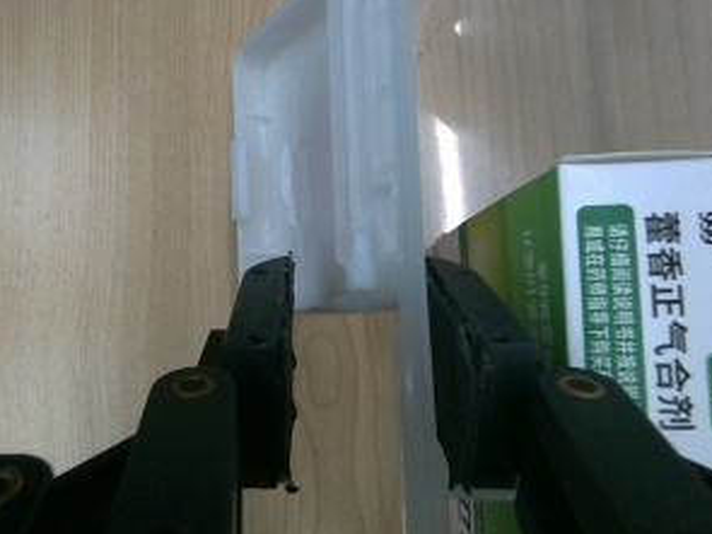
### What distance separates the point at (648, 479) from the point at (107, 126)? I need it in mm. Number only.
185

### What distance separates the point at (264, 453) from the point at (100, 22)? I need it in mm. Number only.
176

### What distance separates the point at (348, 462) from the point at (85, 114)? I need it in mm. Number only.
151

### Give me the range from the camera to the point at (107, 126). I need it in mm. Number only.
179

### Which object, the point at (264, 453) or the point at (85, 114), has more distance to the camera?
point at (85, 114)

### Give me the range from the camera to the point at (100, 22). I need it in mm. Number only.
182

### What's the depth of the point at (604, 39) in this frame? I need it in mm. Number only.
188

